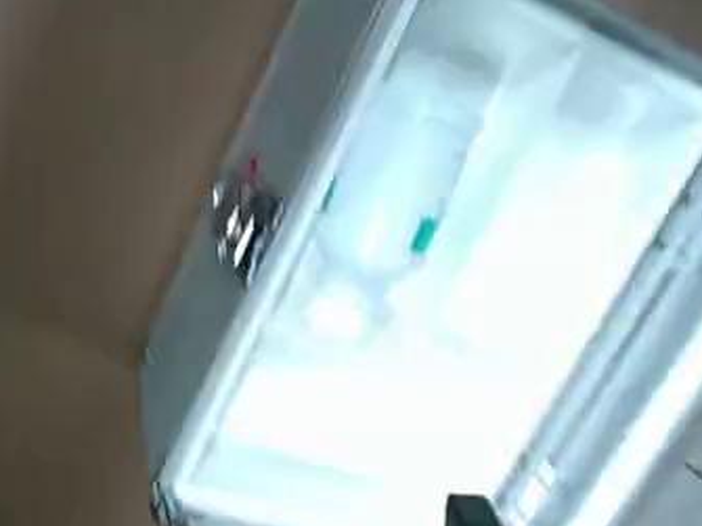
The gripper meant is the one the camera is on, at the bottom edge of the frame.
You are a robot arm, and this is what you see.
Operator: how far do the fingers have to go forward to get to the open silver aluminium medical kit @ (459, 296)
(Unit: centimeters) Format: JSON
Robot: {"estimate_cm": 16.4}
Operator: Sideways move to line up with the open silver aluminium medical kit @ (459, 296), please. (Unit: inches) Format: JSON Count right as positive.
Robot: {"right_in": 3.4}
